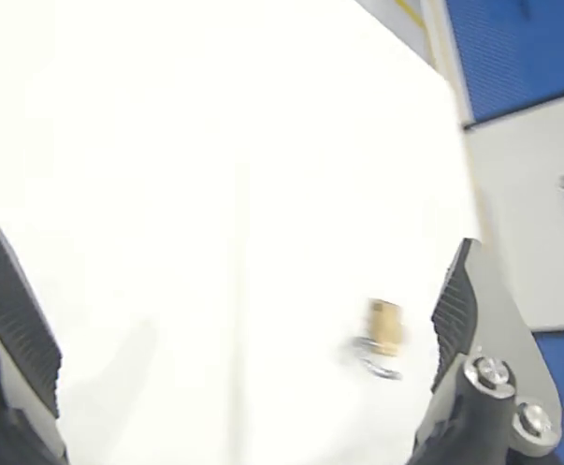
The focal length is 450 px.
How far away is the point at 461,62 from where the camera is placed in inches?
123.75

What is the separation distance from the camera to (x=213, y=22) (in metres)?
0.295

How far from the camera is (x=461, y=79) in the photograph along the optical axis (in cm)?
315.0

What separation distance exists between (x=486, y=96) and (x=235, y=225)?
10.644ft

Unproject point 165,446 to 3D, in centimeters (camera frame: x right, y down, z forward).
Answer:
(-5.8, 10.6, 21.7)

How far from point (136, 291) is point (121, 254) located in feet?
0.064

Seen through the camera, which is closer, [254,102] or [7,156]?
[7,156]

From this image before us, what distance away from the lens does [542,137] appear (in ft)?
9.294

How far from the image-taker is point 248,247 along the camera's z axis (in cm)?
28.6

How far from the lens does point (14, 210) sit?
0.176 m

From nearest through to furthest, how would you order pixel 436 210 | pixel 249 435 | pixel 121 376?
1. pixel 121 376
2. pixel 249 435
3. pixel 436 210

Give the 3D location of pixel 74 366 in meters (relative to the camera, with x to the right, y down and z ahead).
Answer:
(-0.090, 0.058, 0.187)

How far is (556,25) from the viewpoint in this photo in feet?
9.096

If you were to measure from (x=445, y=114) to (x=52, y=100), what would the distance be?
61.1 centimetres

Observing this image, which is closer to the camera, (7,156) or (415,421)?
(7,156)

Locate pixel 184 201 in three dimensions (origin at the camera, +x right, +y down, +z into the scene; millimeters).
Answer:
(-55, -18, 250)

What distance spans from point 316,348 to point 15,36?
0.867ft

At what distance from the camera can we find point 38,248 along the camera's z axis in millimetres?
181

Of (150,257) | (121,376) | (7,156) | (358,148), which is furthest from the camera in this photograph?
(358,148)

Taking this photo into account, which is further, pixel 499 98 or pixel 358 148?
pixel 499 98

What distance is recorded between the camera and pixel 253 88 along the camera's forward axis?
318 mm

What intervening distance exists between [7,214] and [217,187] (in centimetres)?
12.5

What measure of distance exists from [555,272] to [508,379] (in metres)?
3.122
